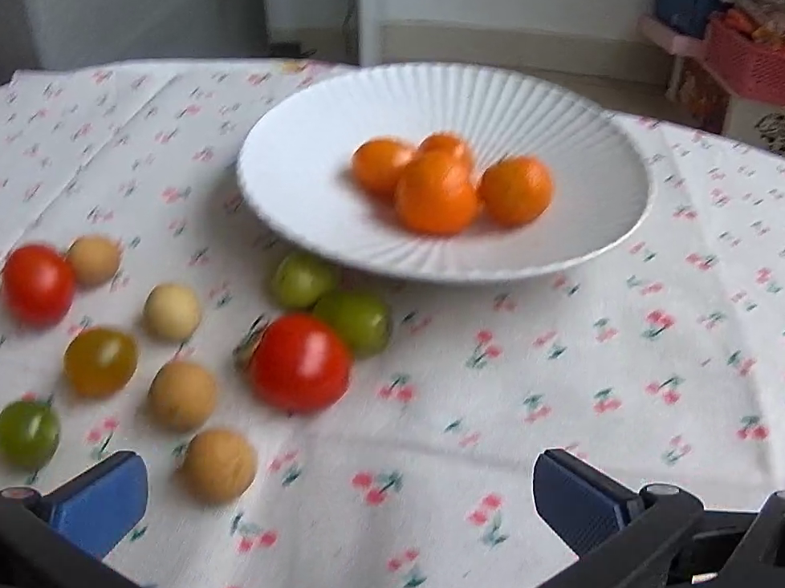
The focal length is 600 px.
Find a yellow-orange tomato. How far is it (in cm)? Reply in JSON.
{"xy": [101, 362], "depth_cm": 22.4}
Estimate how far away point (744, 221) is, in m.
0.301
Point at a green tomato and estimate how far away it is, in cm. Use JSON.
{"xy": [27, 433], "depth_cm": 20.2}
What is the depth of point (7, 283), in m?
0.249
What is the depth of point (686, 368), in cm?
22.9
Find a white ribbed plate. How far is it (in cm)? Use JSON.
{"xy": [297, 172], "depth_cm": 30.4}
